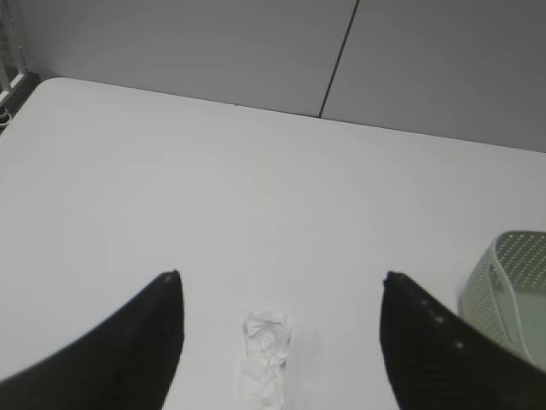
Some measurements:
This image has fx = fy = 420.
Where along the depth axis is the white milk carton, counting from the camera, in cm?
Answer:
Not in view
Find the distance between pixel column 516, row 186 and the camera. [cm]
Answer:
58.8 centimeters
How far off is pixel column 212, row 328 from the tissue seen at column 265, row 354, in cm?
Answer:
5.8 centimeters
